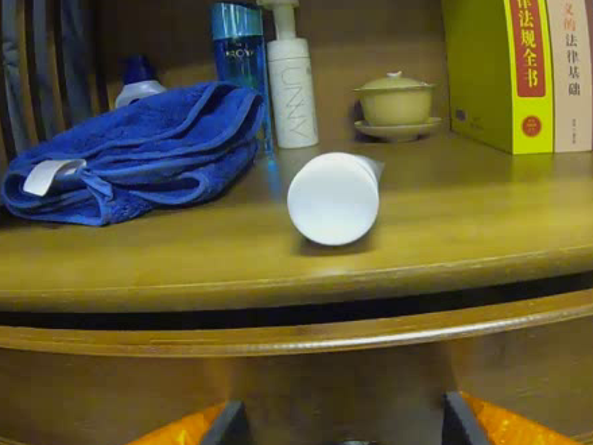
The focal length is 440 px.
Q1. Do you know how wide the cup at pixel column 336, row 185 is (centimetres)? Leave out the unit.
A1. 3.8

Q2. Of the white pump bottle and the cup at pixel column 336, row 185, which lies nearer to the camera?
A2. cup

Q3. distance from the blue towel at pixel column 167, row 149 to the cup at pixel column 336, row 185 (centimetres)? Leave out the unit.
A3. 13.9

